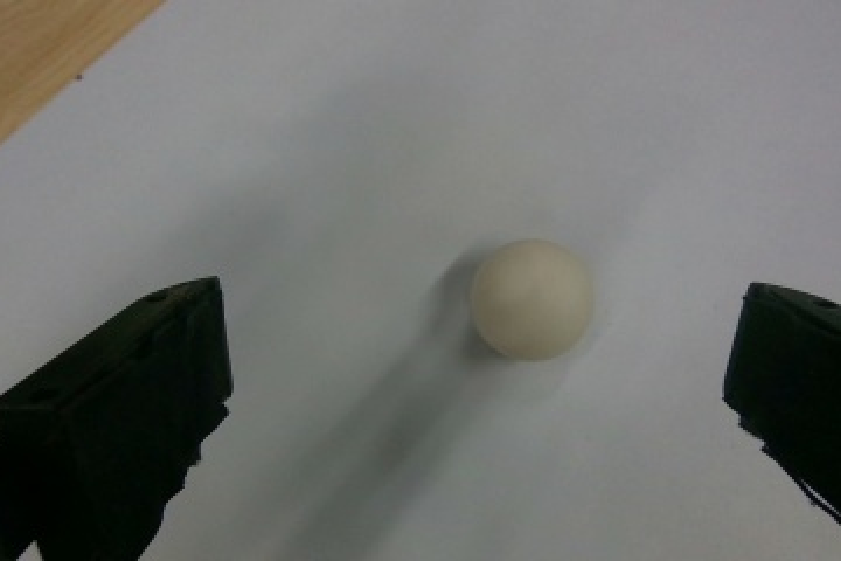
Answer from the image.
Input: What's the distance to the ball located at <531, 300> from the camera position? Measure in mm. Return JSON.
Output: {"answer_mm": 151}
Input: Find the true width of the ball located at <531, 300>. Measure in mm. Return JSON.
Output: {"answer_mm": 39}
